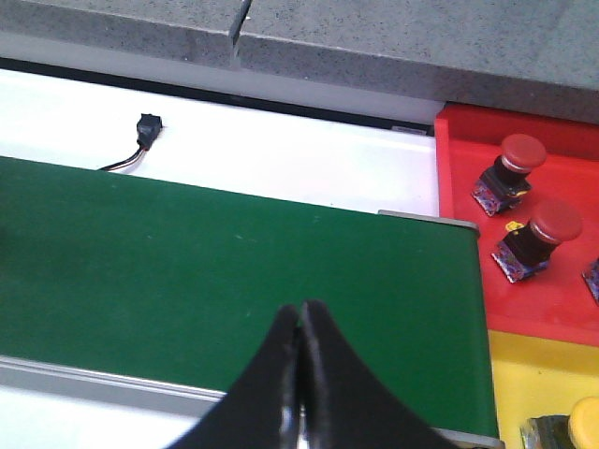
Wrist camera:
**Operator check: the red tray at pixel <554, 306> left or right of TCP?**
right

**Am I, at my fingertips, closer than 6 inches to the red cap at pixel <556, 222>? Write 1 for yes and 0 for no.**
0

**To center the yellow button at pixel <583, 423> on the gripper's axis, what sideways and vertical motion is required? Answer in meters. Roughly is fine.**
0.16 meters to the right / 0.13 meters down

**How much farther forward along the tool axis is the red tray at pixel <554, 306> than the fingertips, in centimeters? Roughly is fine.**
24 centimeters

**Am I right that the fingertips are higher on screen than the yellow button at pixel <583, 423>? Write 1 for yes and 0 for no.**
1

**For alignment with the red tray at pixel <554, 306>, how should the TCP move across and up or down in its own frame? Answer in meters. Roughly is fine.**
0.21 meters to the right / 0.14 meters down

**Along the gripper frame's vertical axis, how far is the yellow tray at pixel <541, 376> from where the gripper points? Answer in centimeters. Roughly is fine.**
17 centimeters down

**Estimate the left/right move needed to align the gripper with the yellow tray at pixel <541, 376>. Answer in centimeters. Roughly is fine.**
18 centimeters to the right

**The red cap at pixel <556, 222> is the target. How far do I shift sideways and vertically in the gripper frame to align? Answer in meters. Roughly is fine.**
0.19 meters to the right / 0.06 meters down

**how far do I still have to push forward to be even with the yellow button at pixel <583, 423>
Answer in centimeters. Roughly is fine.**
11 centimeters

